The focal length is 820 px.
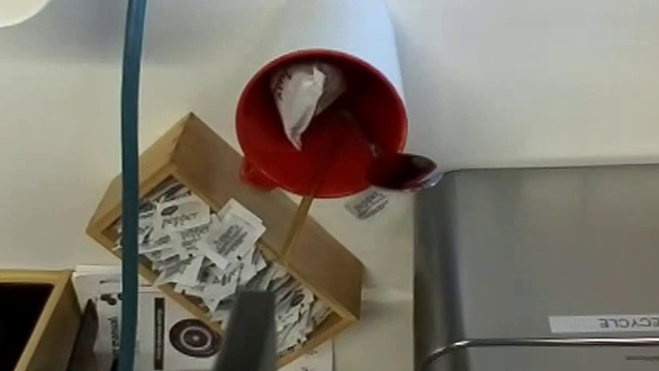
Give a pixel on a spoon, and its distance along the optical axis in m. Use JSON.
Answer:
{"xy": [402, 172], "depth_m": 0.427}

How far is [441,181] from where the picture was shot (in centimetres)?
55.7

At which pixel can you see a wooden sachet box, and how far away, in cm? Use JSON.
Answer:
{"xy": [232, 245], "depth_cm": 53.2}

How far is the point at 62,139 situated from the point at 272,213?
16.0 cm

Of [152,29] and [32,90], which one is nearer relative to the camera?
[152,29]

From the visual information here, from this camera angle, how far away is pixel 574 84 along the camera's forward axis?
1.712 ft

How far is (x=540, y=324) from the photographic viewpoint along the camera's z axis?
1.441 feet

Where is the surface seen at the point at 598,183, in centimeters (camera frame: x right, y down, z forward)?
(17.5, -0.1, 53.6)

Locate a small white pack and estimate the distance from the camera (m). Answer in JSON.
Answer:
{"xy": [301, 99], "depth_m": 0.436}

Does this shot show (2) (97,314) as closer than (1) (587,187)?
No

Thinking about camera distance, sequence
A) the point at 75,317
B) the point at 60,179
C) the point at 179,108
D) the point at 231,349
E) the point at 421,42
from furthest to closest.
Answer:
the point at 75,317 → the point at 60,179 → the point at 179,108 → the point at 421,42 → the point at 231,349

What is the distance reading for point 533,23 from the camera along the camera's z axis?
0.501 m

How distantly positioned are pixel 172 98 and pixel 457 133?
190 millimetres

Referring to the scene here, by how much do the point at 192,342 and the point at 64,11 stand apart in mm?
287

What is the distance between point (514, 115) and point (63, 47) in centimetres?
29.3

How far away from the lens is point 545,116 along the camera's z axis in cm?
53.7

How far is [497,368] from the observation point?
0.417 m

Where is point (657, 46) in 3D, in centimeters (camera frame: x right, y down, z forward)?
(19.8, -8.4, 50.3)

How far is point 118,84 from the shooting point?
1.803 feet

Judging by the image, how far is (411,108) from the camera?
542mm
